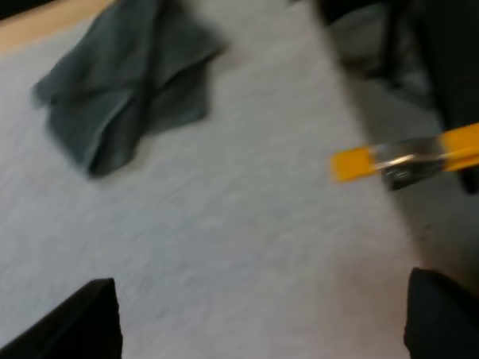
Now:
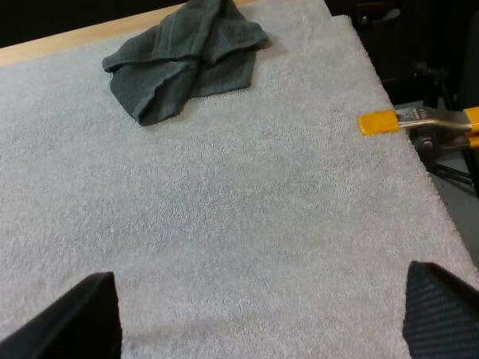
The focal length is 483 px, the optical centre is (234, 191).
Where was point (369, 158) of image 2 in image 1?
[346, 215]
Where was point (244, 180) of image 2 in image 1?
[215, 250]
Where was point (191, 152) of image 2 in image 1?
[153, 212]
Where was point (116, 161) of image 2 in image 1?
[72, 228]
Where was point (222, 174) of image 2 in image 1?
[190, 242]
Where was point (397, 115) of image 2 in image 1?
[372, 154]
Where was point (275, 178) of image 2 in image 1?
[248, 246]
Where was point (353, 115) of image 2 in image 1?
[325, 155]
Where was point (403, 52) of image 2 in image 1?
out of view
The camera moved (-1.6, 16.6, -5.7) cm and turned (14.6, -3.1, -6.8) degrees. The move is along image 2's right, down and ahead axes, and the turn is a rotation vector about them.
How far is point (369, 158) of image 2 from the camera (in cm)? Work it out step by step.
Same point in image 1: (346, 215)
Lens distortion: small
Without the rotation = (346, 215) rotated by (-14.6, 3.1, 6.8) degrees = (369, 360)
Shift in y = 360 - 158 = 202 px
Pixels from centre = 360 - 191 = 169 px
Depth = (focal length * move down - pixels from centre * move ahead) / shift = (483 * 16.6 - 169 * (-5.7)) / 202 = (8017.8 - (-963.3)) / 202 = 8981.1 / 202 = 44.5 cm
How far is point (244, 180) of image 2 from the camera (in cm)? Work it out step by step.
Same point in image 1: (215, 250)
Lens distortion: small
Without the rotation = (215, 250) rotated by (-14.6, 3.1, 6.8) degrees = (226, 380)
Shift in y = 380 - 180 = 200 px
Pixels from centre = 380 - 191 = 189 px
Depth = (focal length * move down - pixels from centre * move ahead) / shift = (483 * 16.6 - 189 * (-5.7)) / 200 = (8017.8 - (-1077.3)) / 200 = 9095.1 / 200 = 45.5 cm
